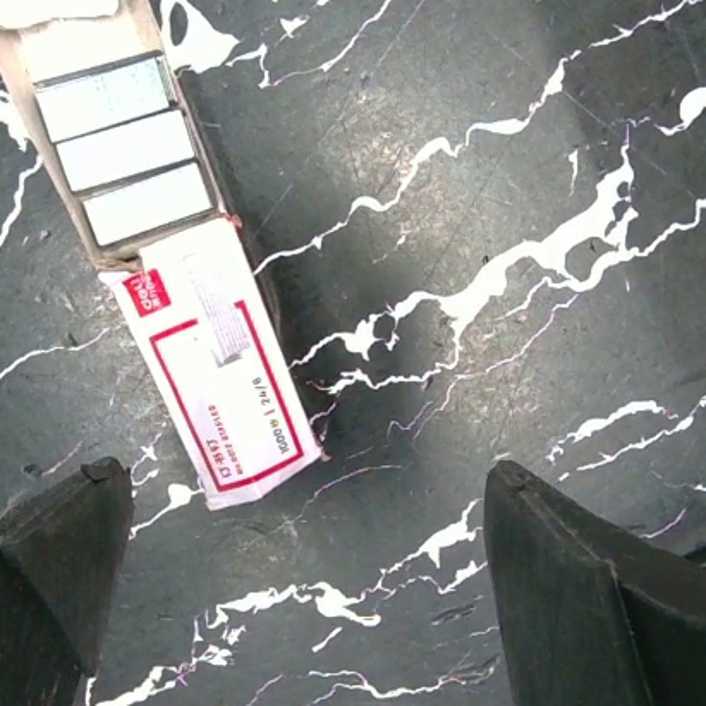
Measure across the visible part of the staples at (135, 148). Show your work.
True span ≈ 3.2 cm
Edge pixels: (64, 169), (184, 134)
Span in the image = sqrt((184 - 64)^2 + (169 - 134)^2) = 125 px
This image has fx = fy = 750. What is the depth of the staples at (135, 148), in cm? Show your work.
Depth = focal length * true span / span in the image = 750 * 3.2 / 125 = 19.2 cm
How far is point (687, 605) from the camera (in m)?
0.073
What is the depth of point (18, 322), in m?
0.204
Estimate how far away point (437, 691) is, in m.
0.234
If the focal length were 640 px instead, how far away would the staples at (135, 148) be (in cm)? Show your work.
Depth = focal length * true span / span in the image = 640 * 3.2 / 125 = 16.4 cm
